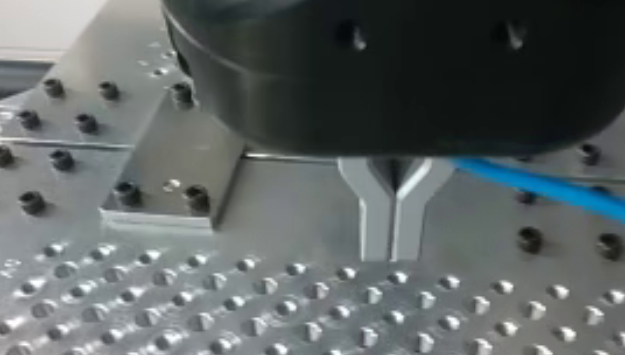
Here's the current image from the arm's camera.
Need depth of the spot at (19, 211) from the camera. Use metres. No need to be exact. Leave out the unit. 0.31
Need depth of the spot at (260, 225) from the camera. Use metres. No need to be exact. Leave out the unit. 0.30
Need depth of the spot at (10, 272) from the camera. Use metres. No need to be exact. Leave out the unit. 0.28
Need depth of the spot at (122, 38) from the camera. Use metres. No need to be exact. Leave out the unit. 0.43
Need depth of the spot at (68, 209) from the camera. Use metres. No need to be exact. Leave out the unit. 0.31
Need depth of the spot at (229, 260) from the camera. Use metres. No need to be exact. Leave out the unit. 0.28
